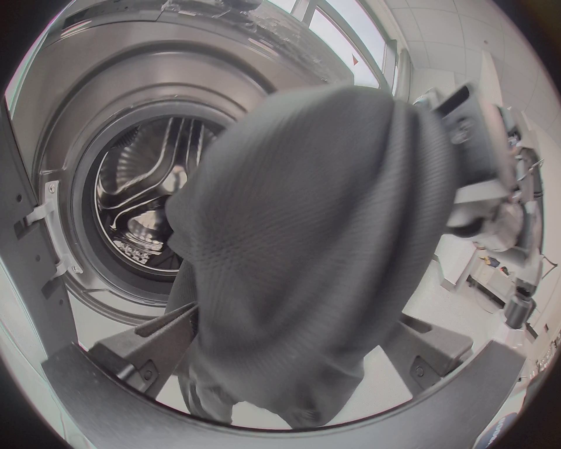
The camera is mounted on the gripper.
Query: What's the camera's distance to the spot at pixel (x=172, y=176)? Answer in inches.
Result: Relative to the camera, the spot at pixel (x=172, y=176) sits at a depth of 14.1 inches.
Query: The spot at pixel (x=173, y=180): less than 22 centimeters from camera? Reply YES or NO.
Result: NO
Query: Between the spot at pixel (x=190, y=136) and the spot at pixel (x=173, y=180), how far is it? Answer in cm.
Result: The actual distance between the spot at pixel (x=173, y=180) and the spot at pixel (x=190, y=136) is close to 13.5 centimeters.
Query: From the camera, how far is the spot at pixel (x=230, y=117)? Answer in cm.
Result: In this image, the depth of the spot at pixel (x=230, y=117) is roughly 16.1 centimeters.
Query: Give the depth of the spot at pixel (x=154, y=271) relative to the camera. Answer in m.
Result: From the lens, the spot at pixel (x=154, y=271) is about 0.239 meters away.
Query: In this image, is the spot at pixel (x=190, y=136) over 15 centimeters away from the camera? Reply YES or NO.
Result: YES
